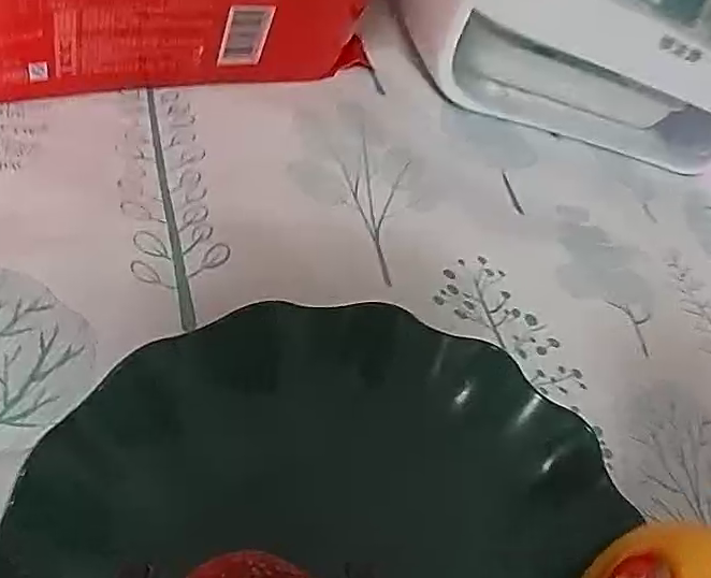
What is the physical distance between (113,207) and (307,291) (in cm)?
9.1

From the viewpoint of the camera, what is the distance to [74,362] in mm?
224

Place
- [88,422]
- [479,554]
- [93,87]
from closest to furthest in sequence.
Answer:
[88,422]
[479,554]
[93,87]

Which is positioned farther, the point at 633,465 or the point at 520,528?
the point at 633,465

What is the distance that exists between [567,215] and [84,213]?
25.3cm

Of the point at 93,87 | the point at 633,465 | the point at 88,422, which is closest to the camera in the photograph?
the point at 88,422

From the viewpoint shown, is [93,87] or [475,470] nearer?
[475,470]

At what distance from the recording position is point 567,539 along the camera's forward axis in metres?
0.23

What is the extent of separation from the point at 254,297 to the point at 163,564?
0.12 metres

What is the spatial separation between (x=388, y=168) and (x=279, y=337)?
13.8 cm

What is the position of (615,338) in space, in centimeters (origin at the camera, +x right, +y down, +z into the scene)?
(13.4, 2.0, 31.9)

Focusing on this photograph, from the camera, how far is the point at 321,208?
0.30 metres

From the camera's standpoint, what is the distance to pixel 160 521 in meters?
0.19

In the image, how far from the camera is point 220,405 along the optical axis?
8.45 inches

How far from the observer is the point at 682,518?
27.4 centimetres

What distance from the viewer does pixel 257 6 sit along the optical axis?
292mm

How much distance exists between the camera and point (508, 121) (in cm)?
39.6

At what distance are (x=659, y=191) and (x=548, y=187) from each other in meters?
0.11

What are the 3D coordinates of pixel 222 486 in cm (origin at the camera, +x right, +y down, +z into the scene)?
(-4.3, 6.4, 20.6)

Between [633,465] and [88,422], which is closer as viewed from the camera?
[88,422]

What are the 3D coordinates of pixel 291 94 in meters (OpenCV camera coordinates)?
(-0.031, -0.106, 0.347)

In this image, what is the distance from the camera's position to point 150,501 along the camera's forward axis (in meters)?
0.19
